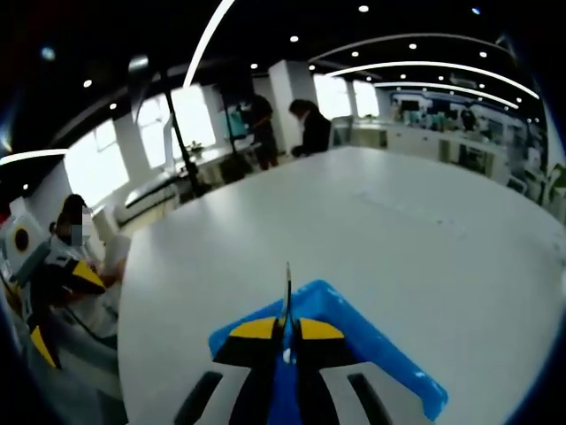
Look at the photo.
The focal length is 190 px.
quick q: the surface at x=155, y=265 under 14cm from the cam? No
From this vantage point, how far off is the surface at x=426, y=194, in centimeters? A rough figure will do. 38cm
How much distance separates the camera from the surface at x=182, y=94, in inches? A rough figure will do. 104in
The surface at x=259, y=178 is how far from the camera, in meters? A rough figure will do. 0.70m
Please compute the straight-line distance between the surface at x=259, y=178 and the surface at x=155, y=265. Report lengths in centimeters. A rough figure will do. 49cm
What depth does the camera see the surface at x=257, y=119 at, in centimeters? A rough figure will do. 206cm
